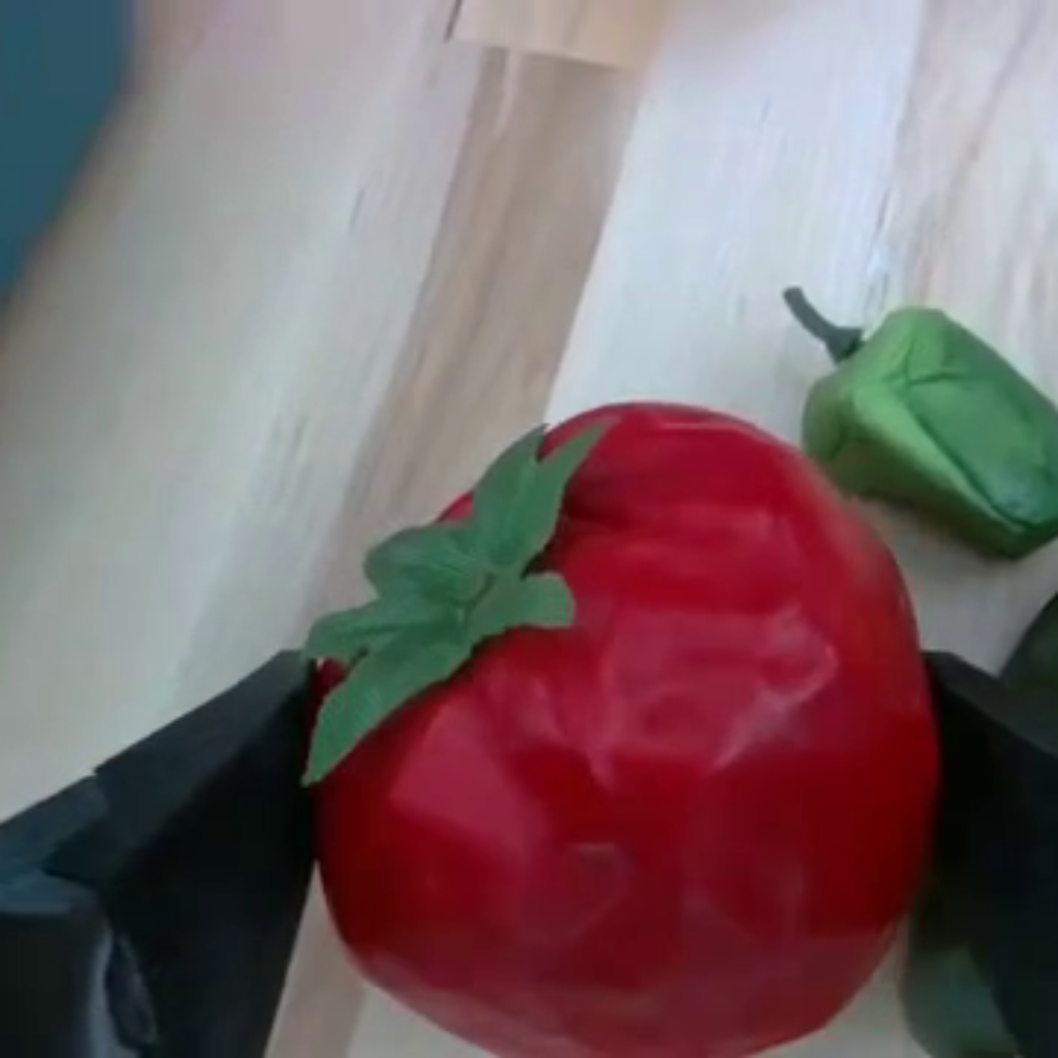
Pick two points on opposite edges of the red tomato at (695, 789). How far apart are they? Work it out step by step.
True span ~ 4.5 cm
Opposite edges: (481, 650), (895, 919)
Apparent span = sqrt((895 - 481)**2 + (919 - 650)**2) = 494 px
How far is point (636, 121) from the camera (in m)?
0.165
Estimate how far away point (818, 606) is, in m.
0.083
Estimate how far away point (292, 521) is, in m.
0.153
